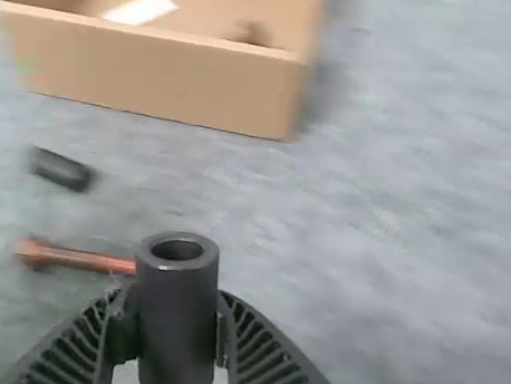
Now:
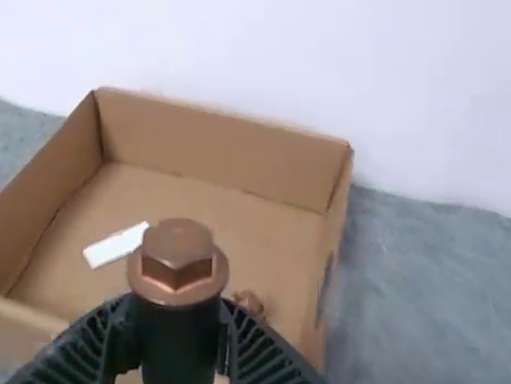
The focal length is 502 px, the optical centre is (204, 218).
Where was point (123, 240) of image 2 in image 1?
[138, 8]
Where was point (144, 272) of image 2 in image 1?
moved
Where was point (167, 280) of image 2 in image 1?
moved
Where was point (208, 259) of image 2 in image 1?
moved
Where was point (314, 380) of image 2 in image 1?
on the gripper
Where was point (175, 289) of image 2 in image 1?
moved
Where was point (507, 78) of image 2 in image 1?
out of view
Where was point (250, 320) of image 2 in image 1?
on the gripper
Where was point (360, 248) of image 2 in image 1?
[353, 3]
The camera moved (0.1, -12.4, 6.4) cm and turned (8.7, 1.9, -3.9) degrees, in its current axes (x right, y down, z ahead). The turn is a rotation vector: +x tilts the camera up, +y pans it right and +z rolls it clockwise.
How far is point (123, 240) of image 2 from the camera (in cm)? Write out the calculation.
In image 1: (138, 8)
Lens distortion: small
Without the rotation = (138, 8) rotated by (-8.7, -1.9, 3.9) degrees = (136, 88)
Shift in y = 88 - 240 = -152 px
Pixels from centre = 88 - 218 = -130 px
Depth = (focal length · move down - pixels from centre · move ahead) / shift = (502 · (-12.4) - (-130) · 6.4) / (-152) = (-6224.8 - (-832)) / (-152) = -5392.8 / (-152) = 35.5 cm
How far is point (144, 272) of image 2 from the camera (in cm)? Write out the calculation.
In image 1: it moved, so can't triangulate
Estimated depth ≈ 10.4 cm
